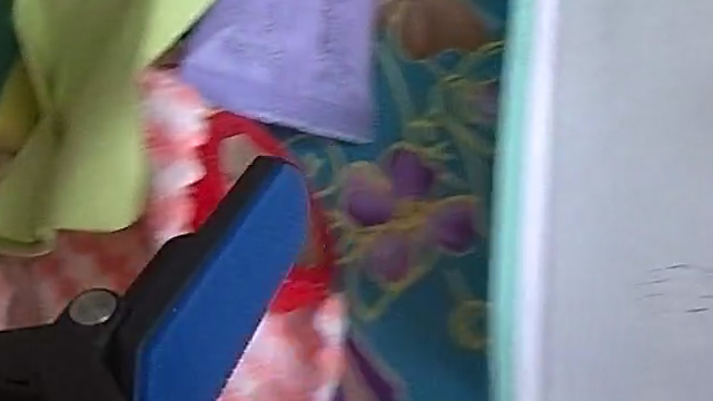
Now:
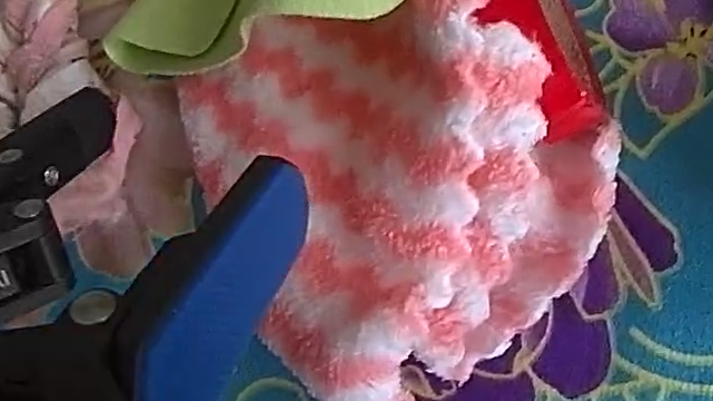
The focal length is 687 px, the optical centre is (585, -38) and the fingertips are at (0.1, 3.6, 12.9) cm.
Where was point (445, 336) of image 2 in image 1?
out of view
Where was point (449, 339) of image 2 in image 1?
out of view
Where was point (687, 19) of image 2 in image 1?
[408, 197]
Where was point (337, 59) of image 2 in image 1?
[128, 246]
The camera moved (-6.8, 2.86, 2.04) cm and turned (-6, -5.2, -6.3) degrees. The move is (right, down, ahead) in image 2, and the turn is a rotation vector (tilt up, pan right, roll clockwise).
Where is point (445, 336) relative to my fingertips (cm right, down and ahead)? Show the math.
Match in image 1: out of view, so can't triangulate
Depth ≈ 12.2 cm
Right of the camera ≈ -2.8 cm
Down from the camera ≈ 7.6 cm
Offset = (right, down, depth) − fingertips = (-2.8, 7.6, 12.2) − (0.1, 3.6, 12.9) = (-2.9, 4.0, -0.7) cm
If I closed now, would that point be between the fingertips? no
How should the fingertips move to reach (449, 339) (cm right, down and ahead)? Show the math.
Match in image 1: out of view, so can't triangulate
Depth ≈ 12.3 cm
Right of the camera ≈ -2.8 cm
Down from the camera ≈ 7.7 cm
Offset = (right, down, depth) − fingertips = (-2.8, 7.7, 12.3) − (0.1, 3.6, 12.9) = (-2.9, 4.1, -0.6) cm
If I closed now, would that point be between the fingertips? no
